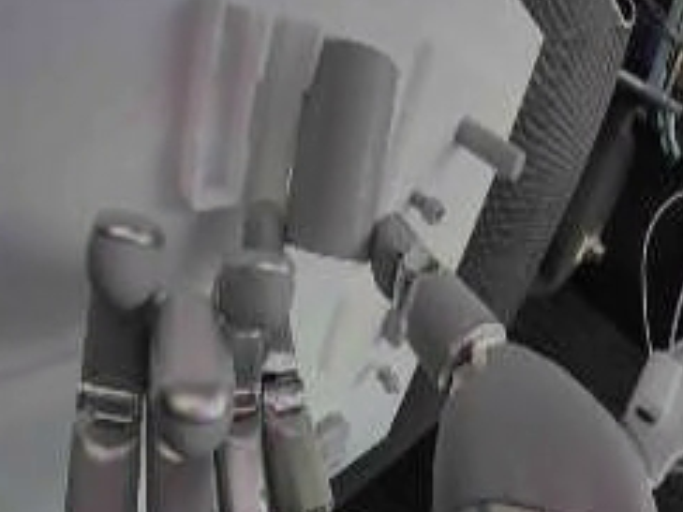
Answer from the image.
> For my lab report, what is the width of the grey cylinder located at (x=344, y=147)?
3.0 cm or so.
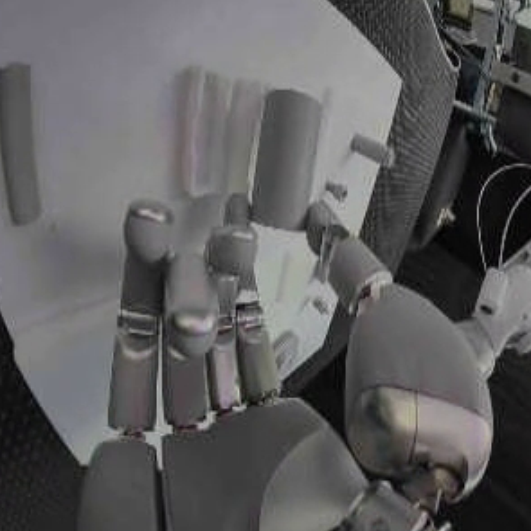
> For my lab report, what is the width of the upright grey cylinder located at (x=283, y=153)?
3.0 cm or so.
